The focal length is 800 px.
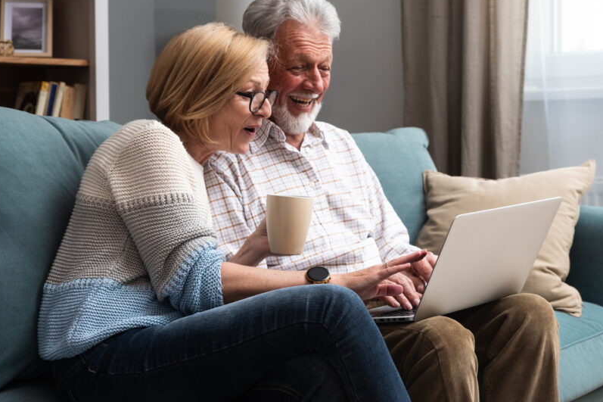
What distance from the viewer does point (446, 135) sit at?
3042mm

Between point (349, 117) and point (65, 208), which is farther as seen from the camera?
point (349, 117)

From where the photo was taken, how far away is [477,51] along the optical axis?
9.50 ft

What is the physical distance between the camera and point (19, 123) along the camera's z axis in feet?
4.83

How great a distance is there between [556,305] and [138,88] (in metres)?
2.10

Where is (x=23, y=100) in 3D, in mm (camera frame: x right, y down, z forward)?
(-1106, -400, 3179)

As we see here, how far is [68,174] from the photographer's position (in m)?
1.50

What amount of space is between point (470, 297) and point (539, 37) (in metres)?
1.53

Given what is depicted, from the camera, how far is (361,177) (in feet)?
6.71

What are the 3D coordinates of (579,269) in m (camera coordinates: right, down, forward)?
(0.77, 0.19, 2.19)

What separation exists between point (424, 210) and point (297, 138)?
0.57 metres

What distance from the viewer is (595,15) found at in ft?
8.91

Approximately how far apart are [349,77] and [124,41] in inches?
39.4

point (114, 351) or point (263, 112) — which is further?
point (263, 112)

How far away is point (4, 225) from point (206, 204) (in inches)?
14.1

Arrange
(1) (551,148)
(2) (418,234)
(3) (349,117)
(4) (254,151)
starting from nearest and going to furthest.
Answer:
1. (4) (254,151)
2. (2) (418,234)
3. (1) (551,148)
4. (3) (349,117)

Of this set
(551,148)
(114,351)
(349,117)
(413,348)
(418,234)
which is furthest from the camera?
(349,117)

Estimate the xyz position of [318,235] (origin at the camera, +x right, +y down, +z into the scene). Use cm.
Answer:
(4, 8, 183)

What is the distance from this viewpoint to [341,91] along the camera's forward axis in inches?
143

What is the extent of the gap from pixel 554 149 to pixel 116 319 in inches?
78.1

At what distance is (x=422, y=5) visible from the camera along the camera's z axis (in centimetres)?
313

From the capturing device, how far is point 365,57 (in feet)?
11.6

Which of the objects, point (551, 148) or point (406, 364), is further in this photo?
point (551, 148)
